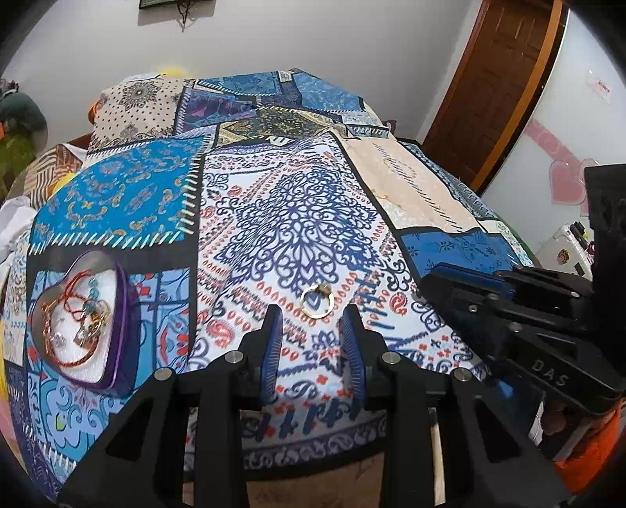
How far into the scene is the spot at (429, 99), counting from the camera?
~64.2 in
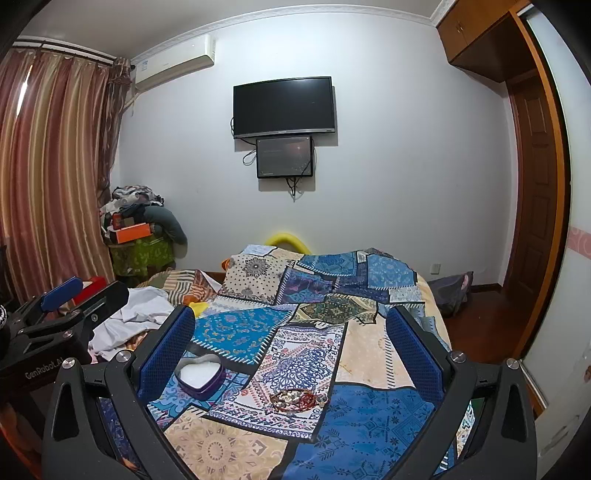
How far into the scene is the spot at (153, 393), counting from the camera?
~2.5 in
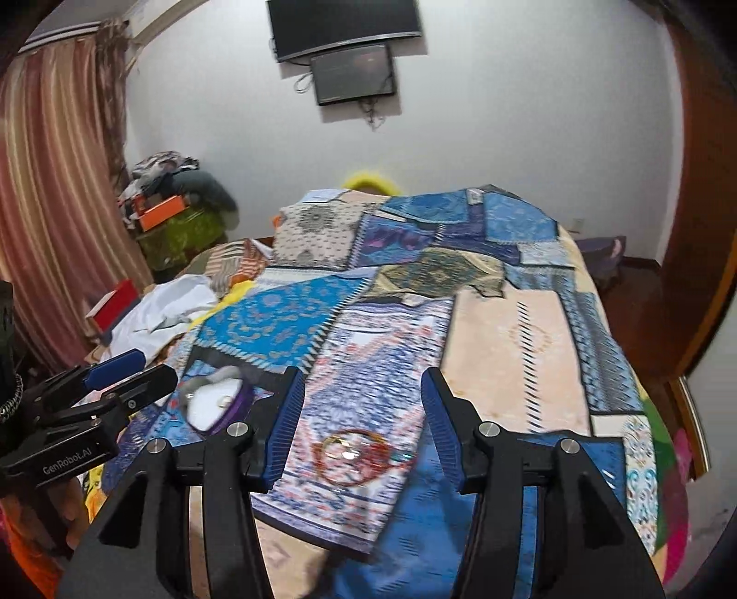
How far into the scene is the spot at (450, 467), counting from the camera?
~2.8 in
